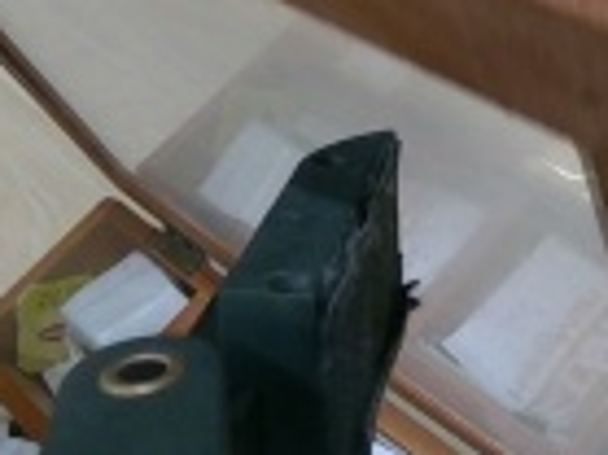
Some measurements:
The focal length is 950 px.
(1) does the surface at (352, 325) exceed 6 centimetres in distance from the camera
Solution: Yes.
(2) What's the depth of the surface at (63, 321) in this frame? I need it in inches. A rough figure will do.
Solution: 13 inches or so.
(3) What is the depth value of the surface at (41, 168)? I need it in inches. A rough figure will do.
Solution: It's about 18 inches away.
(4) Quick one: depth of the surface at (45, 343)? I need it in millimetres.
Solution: 351 millimetres from the camera.
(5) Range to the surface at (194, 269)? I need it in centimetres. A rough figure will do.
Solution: It's roughly 32 centimetres from the lens.
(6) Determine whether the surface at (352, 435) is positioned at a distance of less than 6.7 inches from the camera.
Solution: Yes.
